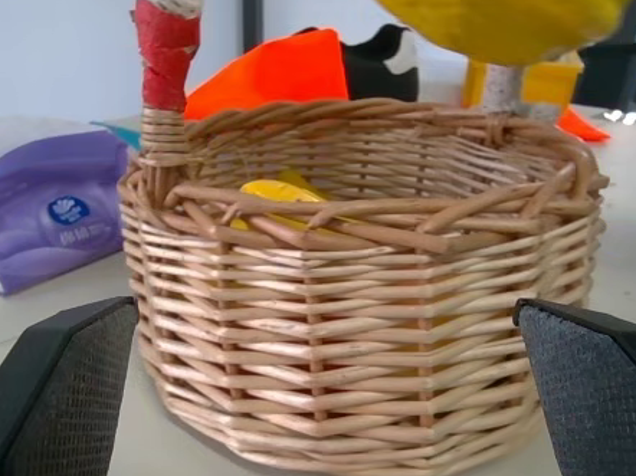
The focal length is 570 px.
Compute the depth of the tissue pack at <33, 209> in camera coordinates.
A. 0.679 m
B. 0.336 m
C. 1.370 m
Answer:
B
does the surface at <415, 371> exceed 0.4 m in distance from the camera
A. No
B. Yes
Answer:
A
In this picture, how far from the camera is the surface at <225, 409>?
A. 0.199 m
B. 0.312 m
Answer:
A
